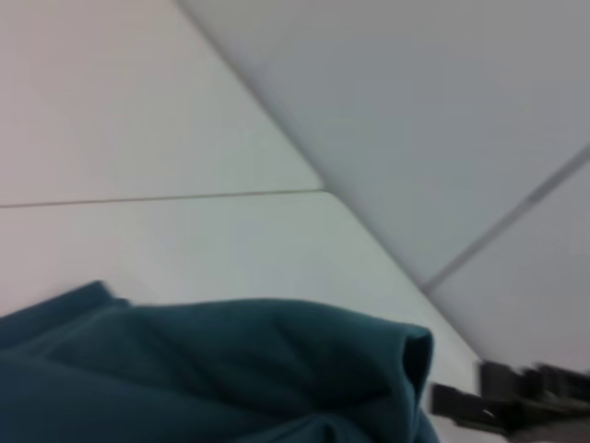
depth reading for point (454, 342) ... 625 mm
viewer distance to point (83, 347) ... 288 mm
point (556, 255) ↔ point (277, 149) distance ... 337 mm
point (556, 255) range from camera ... 599 mm
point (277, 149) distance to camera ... 696 mm
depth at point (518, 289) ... 622 mm
